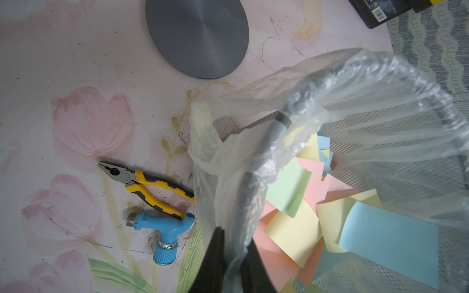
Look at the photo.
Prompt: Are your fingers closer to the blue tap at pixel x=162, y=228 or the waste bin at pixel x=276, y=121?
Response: the waste bin

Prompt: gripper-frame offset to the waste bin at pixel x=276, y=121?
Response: right: 0.9 inches, up: 2.3 inches, forward: 0.6 inches

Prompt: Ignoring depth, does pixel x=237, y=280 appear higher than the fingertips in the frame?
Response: no

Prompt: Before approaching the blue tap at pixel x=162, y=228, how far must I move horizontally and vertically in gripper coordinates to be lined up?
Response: left: 4.7 inches, down: 6.5 inches

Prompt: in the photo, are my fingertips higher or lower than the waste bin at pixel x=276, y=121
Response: lower

